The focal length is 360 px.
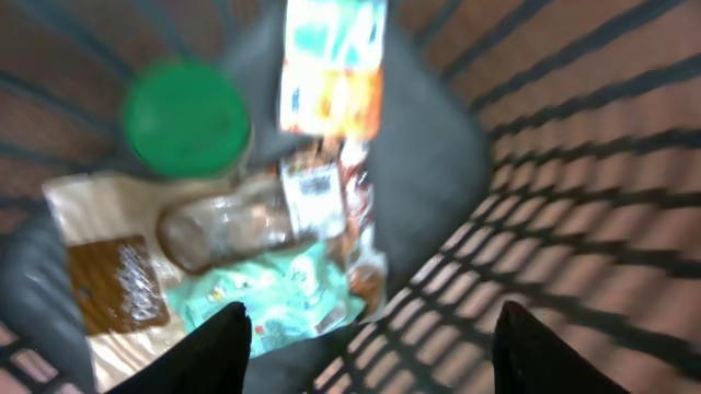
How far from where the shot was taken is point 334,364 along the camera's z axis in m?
0.270

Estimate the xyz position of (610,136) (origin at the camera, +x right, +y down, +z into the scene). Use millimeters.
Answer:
(151, -36, 206)

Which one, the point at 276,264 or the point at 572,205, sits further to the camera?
the point at 276,264

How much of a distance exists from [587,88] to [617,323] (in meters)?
0.135

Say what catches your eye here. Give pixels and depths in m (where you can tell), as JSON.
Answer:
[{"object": "green lid", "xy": [187, 115], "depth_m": 0.194}, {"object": "brown label", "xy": [110, 278], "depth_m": 0.248}, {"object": "grey wire basket", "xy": [570, 164]}, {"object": "mint-green packet", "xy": [284, 301], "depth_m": 0.243}]

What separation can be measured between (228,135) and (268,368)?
0.191 meters

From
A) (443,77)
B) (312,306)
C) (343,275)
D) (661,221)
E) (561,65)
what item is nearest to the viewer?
(661,221)

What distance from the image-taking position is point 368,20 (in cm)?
26.8

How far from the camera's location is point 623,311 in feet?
0.476

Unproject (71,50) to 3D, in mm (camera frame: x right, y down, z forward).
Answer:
(-136, -72, 172)

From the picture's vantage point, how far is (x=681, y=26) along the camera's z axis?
0.155 metres

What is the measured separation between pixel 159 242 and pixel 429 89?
0.245m

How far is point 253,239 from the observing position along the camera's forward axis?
260 mm

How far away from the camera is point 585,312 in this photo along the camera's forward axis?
157 mm

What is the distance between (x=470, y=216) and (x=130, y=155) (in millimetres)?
268

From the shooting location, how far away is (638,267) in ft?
0.505

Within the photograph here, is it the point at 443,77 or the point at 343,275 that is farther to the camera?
the point at 443,77

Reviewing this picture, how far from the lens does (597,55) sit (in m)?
0.190
